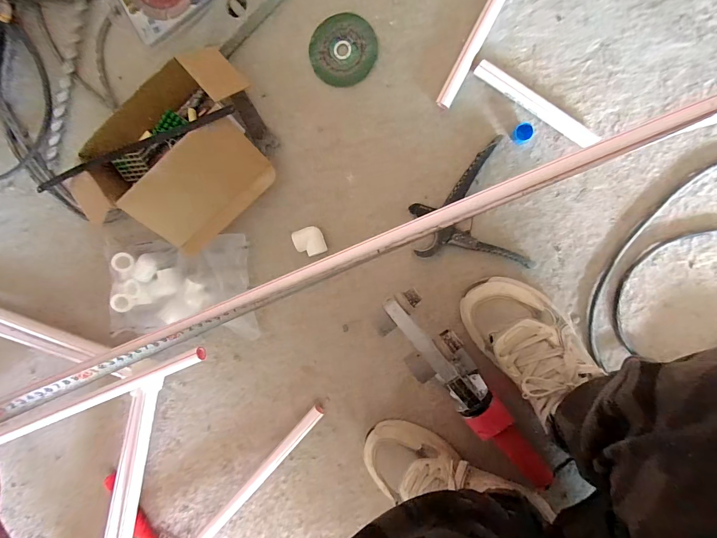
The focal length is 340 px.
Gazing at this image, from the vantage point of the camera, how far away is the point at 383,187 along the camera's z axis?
48.7 cm

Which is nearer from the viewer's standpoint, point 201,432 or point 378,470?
point 378,470

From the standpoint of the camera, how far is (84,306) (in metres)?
0.574

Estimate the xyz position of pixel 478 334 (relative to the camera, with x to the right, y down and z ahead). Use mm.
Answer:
(161, 88, 454)

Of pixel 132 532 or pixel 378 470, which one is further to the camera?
pixel 132 532

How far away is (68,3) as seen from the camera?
0.495m

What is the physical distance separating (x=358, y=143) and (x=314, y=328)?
0.283 metres

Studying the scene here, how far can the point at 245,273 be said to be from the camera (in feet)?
1.648

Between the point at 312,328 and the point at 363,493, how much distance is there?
282 millimetres

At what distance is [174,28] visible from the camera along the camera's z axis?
482mm

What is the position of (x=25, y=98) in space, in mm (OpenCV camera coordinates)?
(-520, -266, 528)

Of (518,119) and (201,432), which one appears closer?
(518,119)

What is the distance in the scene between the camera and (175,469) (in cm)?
56.8

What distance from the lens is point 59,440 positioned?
0.588 m

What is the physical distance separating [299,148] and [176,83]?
0.589ft

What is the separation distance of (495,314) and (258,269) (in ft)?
1.120

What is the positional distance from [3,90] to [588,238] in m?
0.879

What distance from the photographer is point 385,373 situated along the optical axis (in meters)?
0.523

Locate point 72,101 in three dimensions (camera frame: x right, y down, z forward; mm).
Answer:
(-437, -256, 517)

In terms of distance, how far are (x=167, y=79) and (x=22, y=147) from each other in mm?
285

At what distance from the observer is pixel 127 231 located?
55.2 cm
